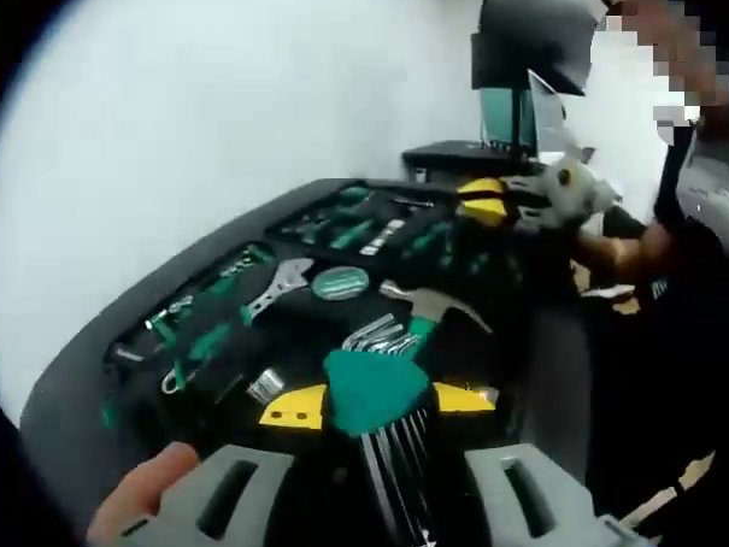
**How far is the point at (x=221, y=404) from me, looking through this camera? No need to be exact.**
14 cm

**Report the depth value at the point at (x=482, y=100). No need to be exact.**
88 cm

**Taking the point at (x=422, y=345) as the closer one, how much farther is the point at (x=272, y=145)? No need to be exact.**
43 cm

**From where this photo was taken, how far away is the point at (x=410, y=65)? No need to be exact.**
100 cm

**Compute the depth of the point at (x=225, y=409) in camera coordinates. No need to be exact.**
13 cm

